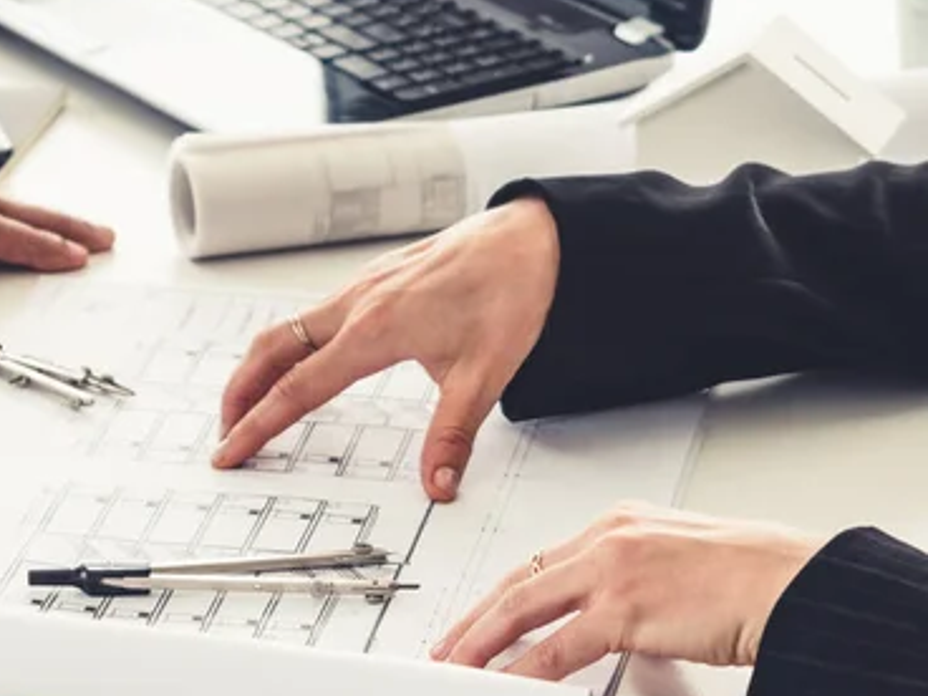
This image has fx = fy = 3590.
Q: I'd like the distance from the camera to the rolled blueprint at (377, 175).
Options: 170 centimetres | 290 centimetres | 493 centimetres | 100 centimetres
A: 170 centimetres
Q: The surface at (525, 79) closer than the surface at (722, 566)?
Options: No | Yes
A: No
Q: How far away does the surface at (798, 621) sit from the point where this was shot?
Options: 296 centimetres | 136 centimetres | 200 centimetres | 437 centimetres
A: 136 centimetres
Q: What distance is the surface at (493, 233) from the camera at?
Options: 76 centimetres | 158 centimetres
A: 158 centimetres
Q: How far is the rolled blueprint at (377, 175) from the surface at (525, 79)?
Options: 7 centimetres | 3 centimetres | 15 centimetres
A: 15 centimetres
